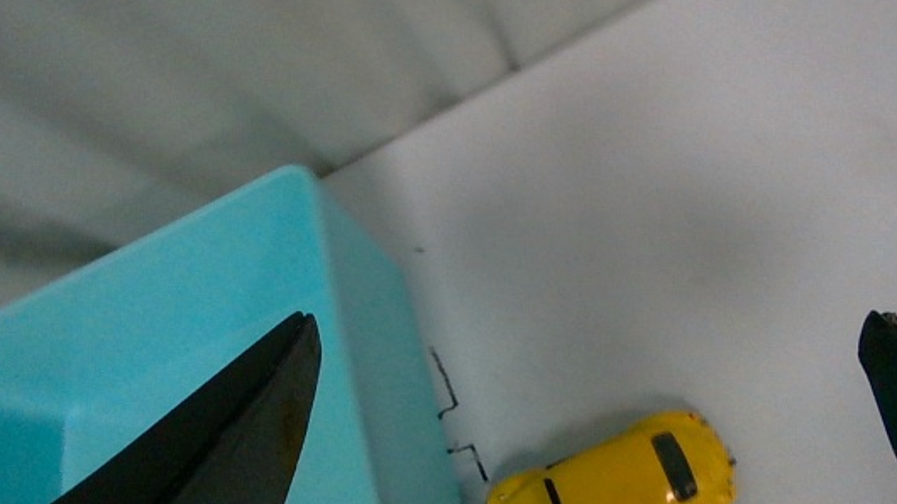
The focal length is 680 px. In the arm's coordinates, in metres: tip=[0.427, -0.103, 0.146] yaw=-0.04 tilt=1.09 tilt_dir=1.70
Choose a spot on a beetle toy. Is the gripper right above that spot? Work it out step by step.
Beetle toy: pixel (611, 491)
Spot straight below the gripper: (682, 479)
Offset right in the image ≈ -0.027 m
Offset up in the image ≈ -0.005 m
Image right, in the arm's axes = (cos(yaw), sin(yaw)) = (cos(-0.04), sin(-0.04)) = (0.999, -0.040)
Image up, in the arm's axes = (-sin(yaw), cos(yaw)) = (0.040, 0.999)
Move = offset right × image right + offset up × image up = -0.027 × (0.999, -0.040) + (-0.005) × (0.040, 0.999) = (-0.027, -0.004) m
New position = tip + move = (0.427, -0.103) + (-0.027, -0.004) = (0.400, -0.107) m
Length of the move = √((-0.027)² + (-0.004)²) = 0.027 m
Lined up (within 0.02 m)? 0.027 ≥ 0.02, so no
